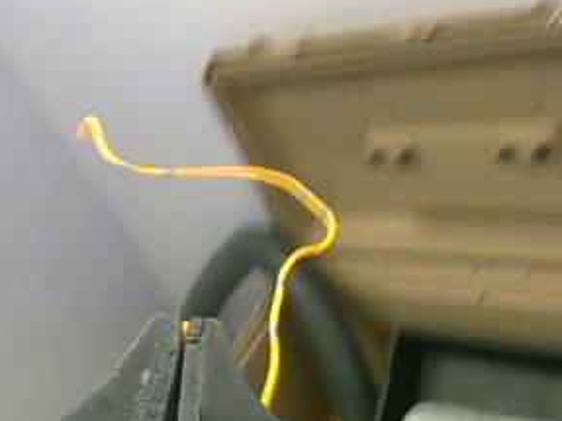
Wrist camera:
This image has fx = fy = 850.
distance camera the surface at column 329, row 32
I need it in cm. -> Looks like 72.0 centimeters.
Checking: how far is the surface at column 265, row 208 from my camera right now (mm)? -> It's roughly 927 millimeters from the lens.
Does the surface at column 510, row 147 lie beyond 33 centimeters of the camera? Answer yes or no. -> Yes
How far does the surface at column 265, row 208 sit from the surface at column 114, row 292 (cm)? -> That's roughly 26.7 centimeters.
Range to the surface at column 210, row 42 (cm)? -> Approximately 79.4 centimeters.
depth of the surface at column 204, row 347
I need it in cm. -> That's 12.2 centimeters.
